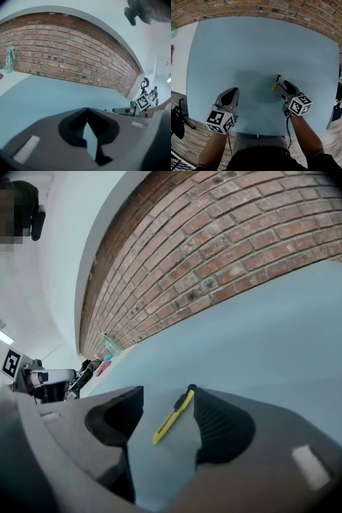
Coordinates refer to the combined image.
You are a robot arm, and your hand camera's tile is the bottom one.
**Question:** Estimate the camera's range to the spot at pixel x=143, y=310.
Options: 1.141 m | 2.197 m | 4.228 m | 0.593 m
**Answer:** 0.593 m

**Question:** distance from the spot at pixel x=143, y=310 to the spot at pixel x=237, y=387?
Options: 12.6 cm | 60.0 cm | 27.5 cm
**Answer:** 60.0 cm

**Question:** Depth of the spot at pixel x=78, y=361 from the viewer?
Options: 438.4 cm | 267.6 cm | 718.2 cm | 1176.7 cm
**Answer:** 267.6 cm

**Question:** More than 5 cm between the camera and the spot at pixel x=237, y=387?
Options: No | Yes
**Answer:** Yes

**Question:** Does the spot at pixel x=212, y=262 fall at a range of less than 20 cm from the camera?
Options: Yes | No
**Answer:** No

